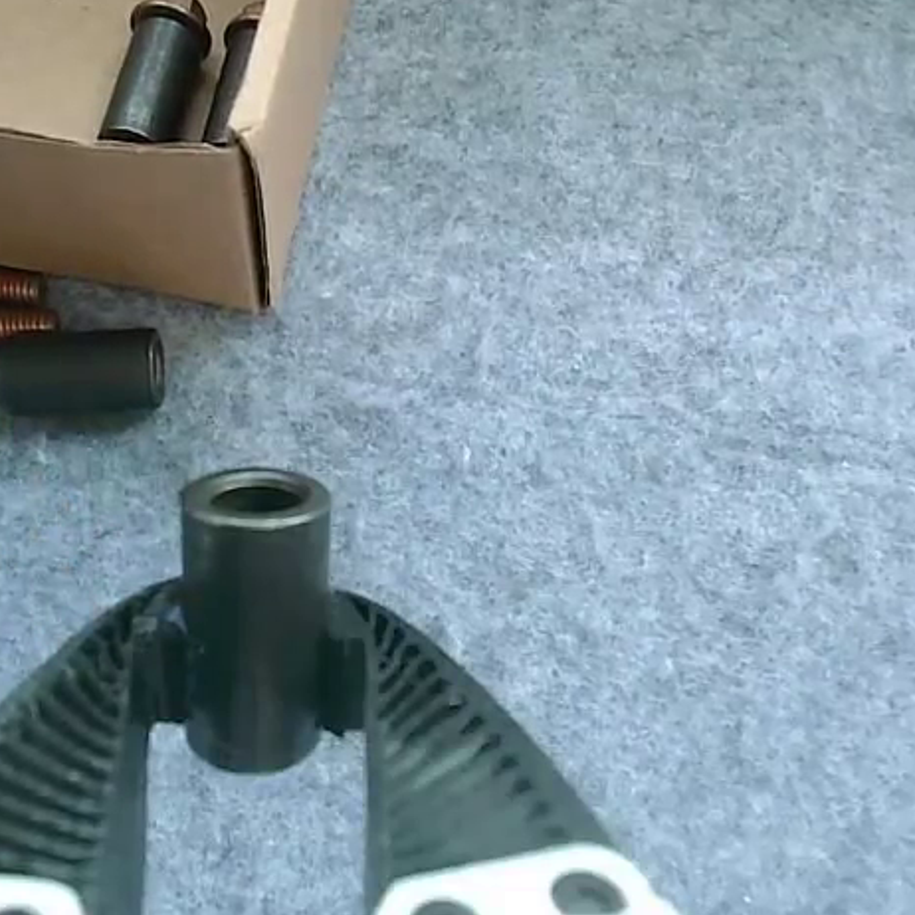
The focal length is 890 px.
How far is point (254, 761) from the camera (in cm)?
11.5
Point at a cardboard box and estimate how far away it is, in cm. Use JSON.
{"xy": [30, 210], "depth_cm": 17.8}
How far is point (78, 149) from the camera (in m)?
0.15
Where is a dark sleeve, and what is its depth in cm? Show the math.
Location: (252, 607)
Edge pixels: (256, 468), (256, 773)
Size in pixels = 773 - 468 = 305 px
True size: about 3.9 cm
Depth = focal length * true size / size in pixels = 890 * 3.9 / 305 = 11.4 cm
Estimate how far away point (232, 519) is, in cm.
10.6
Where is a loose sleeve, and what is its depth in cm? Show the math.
Location: (84, 369)
Edge pixels: (78, 332), (82, 415)
Size in pixels = sqrt((82 - 78)^2 + (415 - 332)^2) = 83 px
True size: about 1.8 cm
Depth = focal length * true size / size in pixels = 890 * 1.8 / 83 = 19.3 cm
